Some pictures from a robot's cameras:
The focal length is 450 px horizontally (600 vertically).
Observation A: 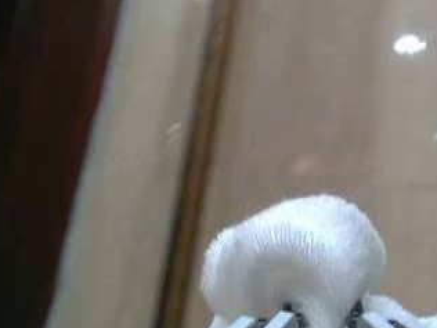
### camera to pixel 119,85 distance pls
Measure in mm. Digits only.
913

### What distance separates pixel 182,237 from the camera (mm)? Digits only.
581

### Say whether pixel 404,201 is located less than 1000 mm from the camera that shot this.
yep

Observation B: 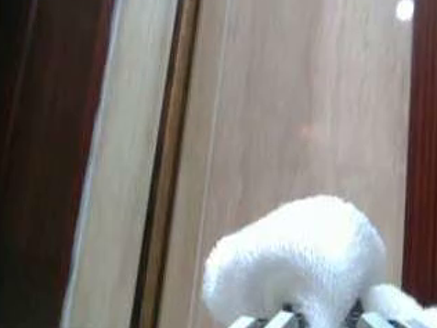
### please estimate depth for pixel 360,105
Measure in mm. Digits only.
688

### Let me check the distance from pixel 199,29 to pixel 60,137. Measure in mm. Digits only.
684

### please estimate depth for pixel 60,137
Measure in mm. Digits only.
1370

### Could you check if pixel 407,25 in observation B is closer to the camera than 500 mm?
nope

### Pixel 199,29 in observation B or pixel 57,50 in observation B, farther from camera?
pixel 57,50 in observation B

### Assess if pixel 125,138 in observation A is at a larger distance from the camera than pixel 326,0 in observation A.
yep

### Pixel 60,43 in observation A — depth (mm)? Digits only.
1279

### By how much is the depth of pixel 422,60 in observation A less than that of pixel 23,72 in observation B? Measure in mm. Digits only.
992

